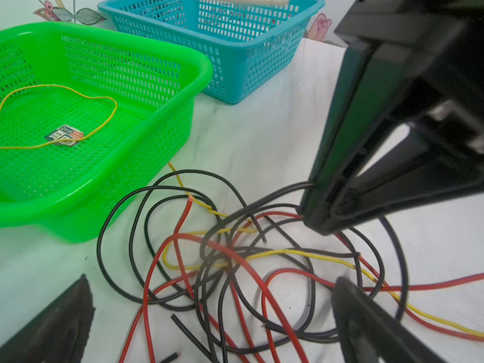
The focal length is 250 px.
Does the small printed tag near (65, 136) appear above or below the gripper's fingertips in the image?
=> above
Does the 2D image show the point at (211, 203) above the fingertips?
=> yes
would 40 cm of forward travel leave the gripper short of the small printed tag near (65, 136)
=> no
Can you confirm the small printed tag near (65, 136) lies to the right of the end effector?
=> no
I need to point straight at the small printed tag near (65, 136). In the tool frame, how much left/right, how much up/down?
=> 20.6 cm left, 4.7 cm down
